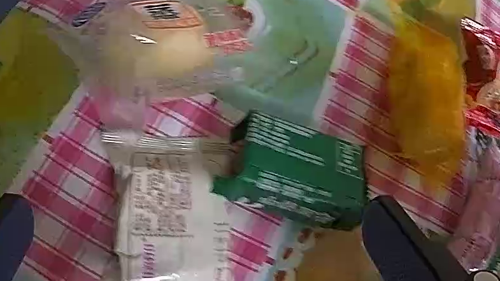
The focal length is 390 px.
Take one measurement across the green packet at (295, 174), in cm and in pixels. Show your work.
True size ≈ 4.6 cm
Edge pixels: (282, 216), (310, 128)
Size in the image = √((310 - 282)² + (216 - 128)²) = 92 px
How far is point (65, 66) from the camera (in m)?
0.21
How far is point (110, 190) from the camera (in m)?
0.19
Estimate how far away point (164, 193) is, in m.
0.17
